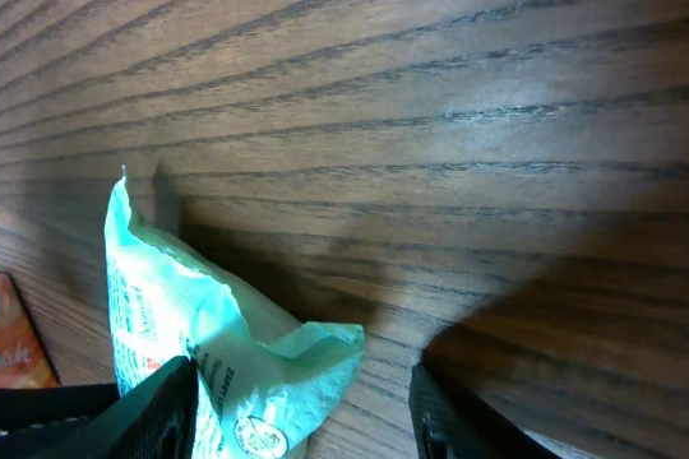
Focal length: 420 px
For the TCP to reach the packet located at (278, 365), what translation is needed in the TCP frame? Measure in cm.
0.6cm to the left; 0.9cm up; 0.5cm back

